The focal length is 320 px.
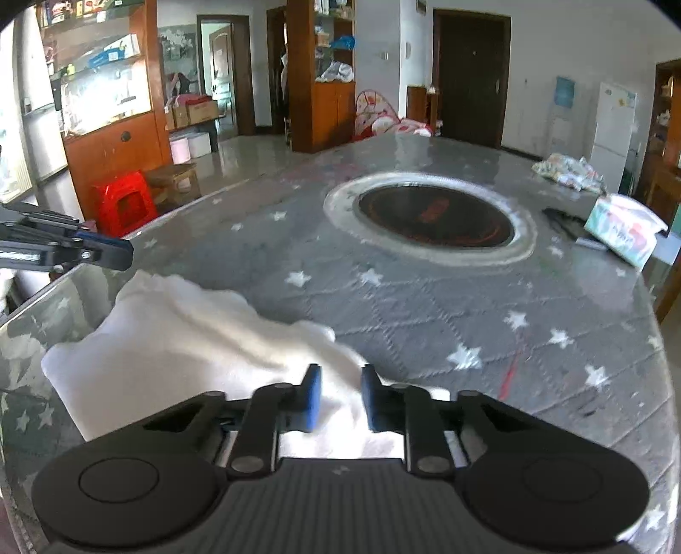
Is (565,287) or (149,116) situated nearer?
(565,287)

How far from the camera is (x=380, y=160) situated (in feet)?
2.136

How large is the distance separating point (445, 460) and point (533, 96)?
4554 mm

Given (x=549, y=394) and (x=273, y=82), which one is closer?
(x=549, y=394)

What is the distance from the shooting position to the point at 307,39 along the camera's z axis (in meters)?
2.470

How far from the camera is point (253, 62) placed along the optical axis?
12.094ft

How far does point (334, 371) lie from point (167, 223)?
39.2 cm

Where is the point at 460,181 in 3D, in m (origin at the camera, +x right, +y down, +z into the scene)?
(0.230, -0.217, 0.550)

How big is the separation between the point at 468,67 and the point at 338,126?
208.0 centimetres

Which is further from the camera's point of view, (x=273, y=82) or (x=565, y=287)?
(x=273, y=82)

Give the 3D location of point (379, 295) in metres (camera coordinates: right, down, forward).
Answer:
(0.035, 0.001, 0.283)

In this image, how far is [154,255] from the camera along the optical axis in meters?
0.349

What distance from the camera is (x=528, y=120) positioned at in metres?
3.114

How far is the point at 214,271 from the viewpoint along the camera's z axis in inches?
12.47

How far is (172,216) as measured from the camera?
44.6cm

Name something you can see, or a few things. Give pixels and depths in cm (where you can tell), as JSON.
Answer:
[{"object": "cream garment", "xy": [179, 341]}, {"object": "bench", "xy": [426, 315], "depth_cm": 26.1}]

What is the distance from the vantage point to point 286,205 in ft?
1.467

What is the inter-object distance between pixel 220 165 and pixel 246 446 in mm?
3688
